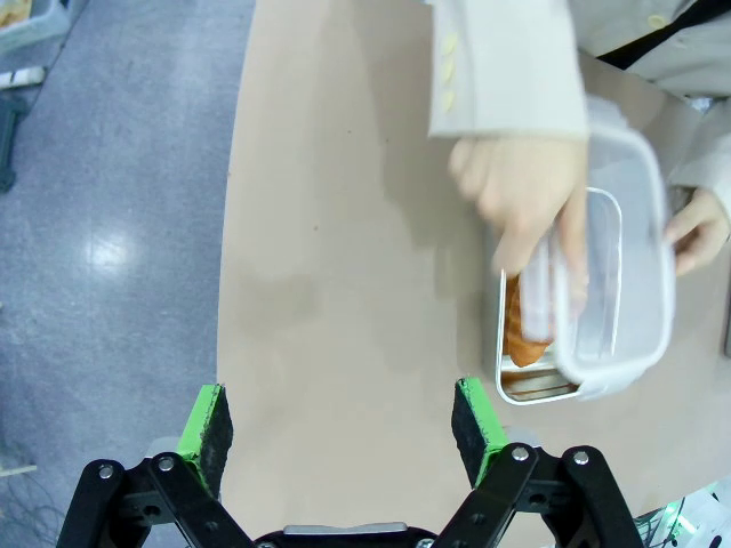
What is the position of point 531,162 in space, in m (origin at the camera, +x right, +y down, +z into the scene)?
(0.098, -0.069, 0.224)

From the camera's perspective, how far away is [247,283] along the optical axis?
33.8 centimetres

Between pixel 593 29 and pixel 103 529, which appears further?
pixel 593 29

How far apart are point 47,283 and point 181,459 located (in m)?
1.436

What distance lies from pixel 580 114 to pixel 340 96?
201mm

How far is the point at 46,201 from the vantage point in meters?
1.073

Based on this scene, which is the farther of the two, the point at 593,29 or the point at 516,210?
the point at 593,29

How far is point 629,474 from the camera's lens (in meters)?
0.437

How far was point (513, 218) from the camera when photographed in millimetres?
242

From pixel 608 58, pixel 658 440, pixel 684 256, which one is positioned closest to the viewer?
pixel 684 256

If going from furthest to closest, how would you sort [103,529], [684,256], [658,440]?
[658,440] → [684,256] → [103,529]

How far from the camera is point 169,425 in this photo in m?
1.217

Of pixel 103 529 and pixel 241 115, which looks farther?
pixel 241 115

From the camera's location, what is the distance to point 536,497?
0.093 meters

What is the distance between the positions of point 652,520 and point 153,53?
1.916m

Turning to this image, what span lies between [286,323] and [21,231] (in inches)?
52.78

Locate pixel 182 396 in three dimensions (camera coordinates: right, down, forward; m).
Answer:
(-0.588, 0.376, 1.210)

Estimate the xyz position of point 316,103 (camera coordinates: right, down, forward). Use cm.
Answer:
(-4.1, -14.9, 32.7)

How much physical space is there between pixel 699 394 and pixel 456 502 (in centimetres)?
39.5

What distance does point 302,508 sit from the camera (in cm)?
37.2

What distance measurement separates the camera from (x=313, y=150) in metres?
0.332

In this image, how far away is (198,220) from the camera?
3.802ft

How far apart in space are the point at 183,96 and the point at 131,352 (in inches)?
32.31
